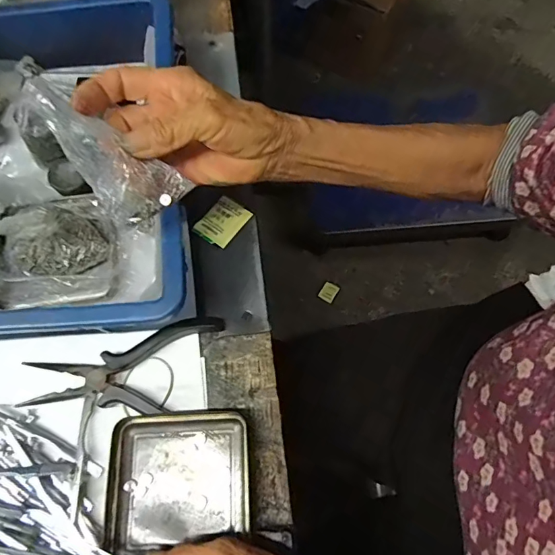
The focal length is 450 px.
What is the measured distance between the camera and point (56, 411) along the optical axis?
0.355 meters

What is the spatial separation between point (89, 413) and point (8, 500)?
0.241ft

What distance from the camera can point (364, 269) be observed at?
113.7 cm

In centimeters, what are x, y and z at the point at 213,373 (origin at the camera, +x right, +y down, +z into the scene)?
(-5.1, 7.6, 35.6)

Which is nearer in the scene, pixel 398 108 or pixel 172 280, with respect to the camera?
pixel 172 280

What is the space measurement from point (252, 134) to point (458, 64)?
4.632 ft

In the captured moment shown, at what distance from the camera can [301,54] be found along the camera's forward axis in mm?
1338

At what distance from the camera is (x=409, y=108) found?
1301 mm

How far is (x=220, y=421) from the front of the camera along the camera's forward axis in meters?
0.326

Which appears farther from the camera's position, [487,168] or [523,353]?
[487,168]

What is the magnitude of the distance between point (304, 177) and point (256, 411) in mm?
181

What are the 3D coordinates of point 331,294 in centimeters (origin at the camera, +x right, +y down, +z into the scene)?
(13.3, 4.3, 110.7)

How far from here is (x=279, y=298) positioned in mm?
1093

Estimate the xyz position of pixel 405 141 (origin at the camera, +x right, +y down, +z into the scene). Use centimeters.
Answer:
(9.4, -10.0, 32.8)

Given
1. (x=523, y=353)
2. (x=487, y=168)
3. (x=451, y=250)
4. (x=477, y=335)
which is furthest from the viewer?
(x=451, y=250)

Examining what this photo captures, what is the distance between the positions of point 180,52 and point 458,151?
0.313 m

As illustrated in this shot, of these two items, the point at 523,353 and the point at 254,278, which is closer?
the point at 523,353

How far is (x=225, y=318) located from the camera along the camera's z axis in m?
0.367

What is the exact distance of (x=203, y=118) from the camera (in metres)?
0.266

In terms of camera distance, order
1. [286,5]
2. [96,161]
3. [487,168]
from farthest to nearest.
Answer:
[286,5] → [487,168] → [96,161]

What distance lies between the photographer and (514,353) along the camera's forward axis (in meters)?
0.305

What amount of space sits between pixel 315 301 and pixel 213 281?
29.38 inches

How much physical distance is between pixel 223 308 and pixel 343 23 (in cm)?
118.5
